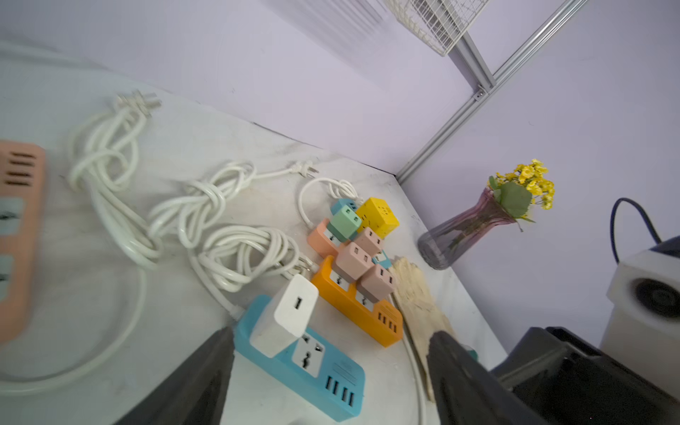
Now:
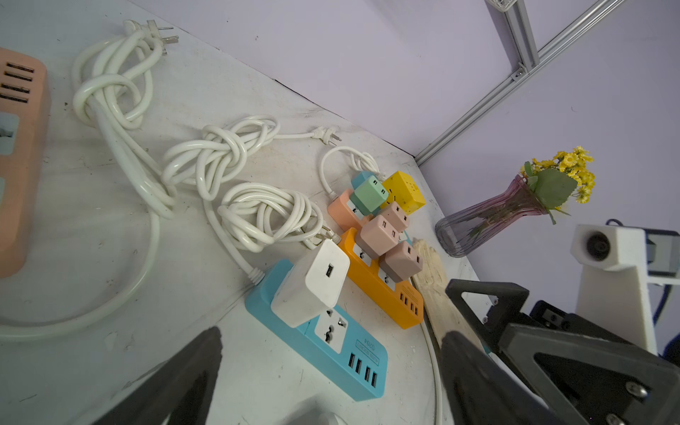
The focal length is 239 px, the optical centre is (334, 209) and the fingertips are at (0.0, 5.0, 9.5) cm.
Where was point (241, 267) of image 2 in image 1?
[223, 306]
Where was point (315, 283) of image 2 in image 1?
[283, 316]
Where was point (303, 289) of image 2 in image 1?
[273, 323]
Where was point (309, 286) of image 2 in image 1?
[277, 320]
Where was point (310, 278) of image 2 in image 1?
[279, 312]
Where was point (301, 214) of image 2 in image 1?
[279, 249]
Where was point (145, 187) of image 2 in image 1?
[131, 246]
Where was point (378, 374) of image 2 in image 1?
[355, 394]
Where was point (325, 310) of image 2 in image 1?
[298, 338]
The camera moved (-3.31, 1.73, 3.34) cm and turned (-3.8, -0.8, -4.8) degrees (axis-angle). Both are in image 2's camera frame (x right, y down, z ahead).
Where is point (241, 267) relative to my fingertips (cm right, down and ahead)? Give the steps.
In image 1: (223, 306)
Lens distortion: small
Without the rotation = (223, 306) rotated by (3.8, 0.8, 4.8) degrees = (223, 278)
Parallax in x = 223 − 241 = -18 px
Pixels from centre = 223 − 334 = -111 px
Depth = (focal length × move right − pixels from centre × move ahead) / parallax = (239 × (-3.31) − (-111) × 3.34) / (-18) = (-791.09 − (-370.74)) / (-18) = -420.35 / (-18) = 23.4 cm
Right of the camera ≈ -9.1 cm
Down from the camera ≈ 5.4 cm
From the fingertips = (right, down, depth) − fingertips = (-9.1, 5.4, 23.4) − (0.0, 5.0, 9.5) = (-9.1, 0.4, 13.9) cm
Would the fingertips close on that exact spot? no
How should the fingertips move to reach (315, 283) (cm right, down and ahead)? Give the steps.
In image 1: (283, 316)
Lens distortion: small
Without the rotation = (283, 316) rotated by (3.8, 0.8, 4.8) degrees = (280, 293)
Parallax in x = 280 − 315 = -35 px
Pixels from centre = 280 − 334 = -54 px
Depth = (focal length × move right − pixels from centre × move ahead) / parallax = (239 × (-3.31) − (-54) × 3.34) / (-35) = (-791.09 − (-180.36)) / (-35) = -610.73 / (-35) = 17.4 cm
Right of the camera ≈ -1.4 cm
Down from the camera ≈ 5.1 cm
From the fingertips = (right, down, depth) − fingertips = (-1.4, 5.1, 17.4) − (0.0, 5.0, 9.5) = (-1.4, 0.1, 7.9) cm
Would the fingertips close on that exact spot? no
